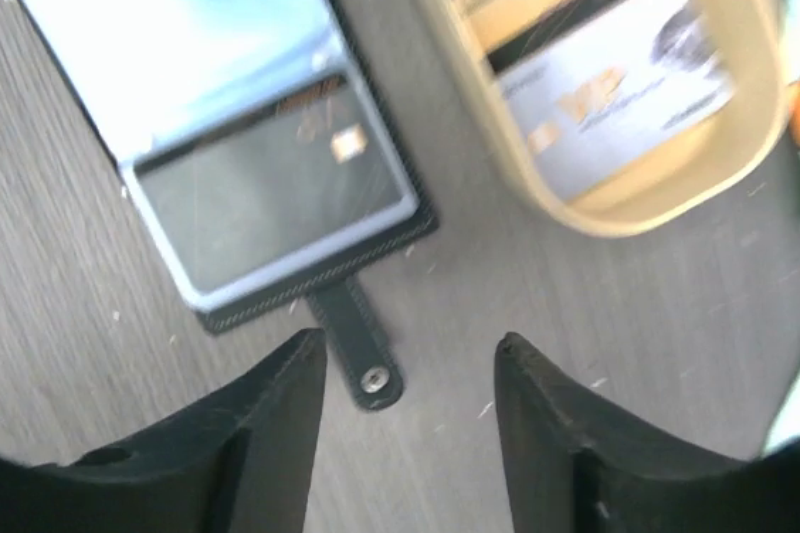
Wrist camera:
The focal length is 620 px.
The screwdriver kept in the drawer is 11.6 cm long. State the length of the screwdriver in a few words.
11.6 cm
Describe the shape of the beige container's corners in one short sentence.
The corners are rounded.
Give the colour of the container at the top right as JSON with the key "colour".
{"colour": "beige"}
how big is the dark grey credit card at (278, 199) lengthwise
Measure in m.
0.087 metres
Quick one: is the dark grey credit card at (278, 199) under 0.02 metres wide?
Nope
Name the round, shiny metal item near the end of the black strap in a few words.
A snap button
